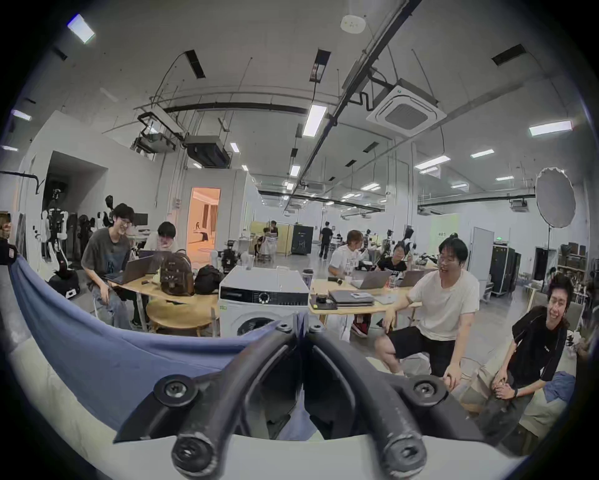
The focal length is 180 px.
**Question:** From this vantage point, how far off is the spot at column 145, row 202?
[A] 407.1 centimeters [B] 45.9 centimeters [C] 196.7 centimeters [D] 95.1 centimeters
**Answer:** [A]

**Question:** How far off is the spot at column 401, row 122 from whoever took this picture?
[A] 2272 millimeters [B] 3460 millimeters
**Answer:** [A]

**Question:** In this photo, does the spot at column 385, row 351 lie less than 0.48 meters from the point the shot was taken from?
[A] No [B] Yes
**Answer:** [A]

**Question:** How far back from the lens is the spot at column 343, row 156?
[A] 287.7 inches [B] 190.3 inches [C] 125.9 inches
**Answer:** [A]

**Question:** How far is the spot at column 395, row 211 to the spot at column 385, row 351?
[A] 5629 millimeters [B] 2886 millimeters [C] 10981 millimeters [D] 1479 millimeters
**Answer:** [A]

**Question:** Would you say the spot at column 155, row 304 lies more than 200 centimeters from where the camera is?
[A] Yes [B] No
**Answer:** [B]

